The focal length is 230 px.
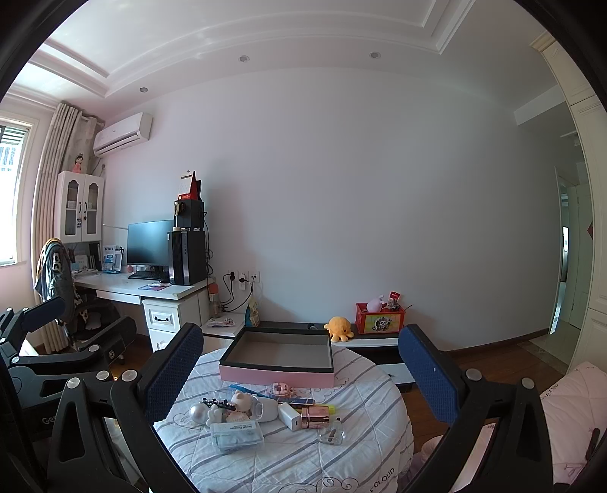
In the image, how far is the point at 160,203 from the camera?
1.773 metres

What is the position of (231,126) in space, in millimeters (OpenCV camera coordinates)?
(-570, -1122, 1671)

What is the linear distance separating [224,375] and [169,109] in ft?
7.909

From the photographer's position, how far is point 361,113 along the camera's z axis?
1588 mm

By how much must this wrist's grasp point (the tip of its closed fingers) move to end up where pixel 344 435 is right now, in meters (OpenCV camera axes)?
(0.083, 0.289, 0.209)

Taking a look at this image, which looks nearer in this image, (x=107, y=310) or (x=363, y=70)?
(x=107, y=310)

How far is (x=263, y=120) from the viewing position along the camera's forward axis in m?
1.650

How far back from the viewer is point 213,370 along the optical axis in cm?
55.6

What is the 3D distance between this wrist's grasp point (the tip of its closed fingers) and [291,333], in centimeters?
64.2

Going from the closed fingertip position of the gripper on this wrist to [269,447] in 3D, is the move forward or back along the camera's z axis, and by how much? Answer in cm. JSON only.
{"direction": "forward", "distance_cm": 18.1}

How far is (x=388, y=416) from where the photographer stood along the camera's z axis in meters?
0.376

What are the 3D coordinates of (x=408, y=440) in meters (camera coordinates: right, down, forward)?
(0.204, 0.339, 0.304)

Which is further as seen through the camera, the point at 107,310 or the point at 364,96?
the point at 364,96

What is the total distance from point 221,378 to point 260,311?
4.144 feet

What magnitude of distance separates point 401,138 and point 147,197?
7.495 ft

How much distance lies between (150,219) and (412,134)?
7.871 ft

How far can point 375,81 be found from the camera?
153.9 cm

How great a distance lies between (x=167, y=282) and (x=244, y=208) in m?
0.801

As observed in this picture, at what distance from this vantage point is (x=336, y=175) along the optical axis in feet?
5.413

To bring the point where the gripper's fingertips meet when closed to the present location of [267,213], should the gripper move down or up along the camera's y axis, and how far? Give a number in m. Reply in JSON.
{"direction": "up", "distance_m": 0.381}

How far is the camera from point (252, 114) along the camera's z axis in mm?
1650

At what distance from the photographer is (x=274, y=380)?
0.509m

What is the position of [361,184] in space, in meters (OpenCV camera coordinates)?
(0.463, -0.564, 1.643)

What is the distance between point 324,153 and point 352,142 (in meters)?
0.245
